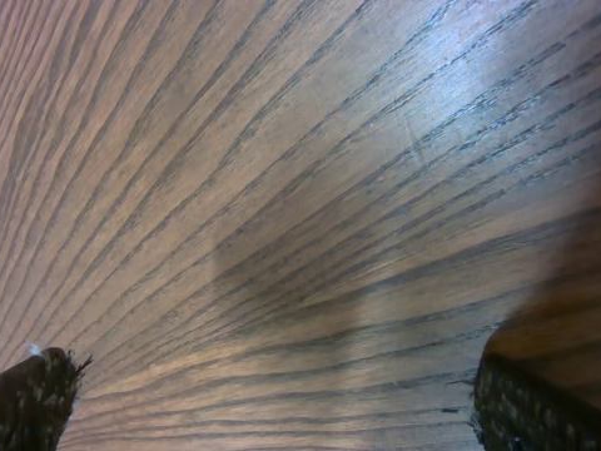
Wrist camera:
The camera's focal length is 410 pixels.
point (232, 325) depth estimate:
139 mm
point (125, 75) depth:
127 mm
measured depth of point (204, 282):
140 mm
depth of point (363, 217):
102 mm
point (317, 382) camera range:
128 mm
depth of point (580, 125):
75 mm
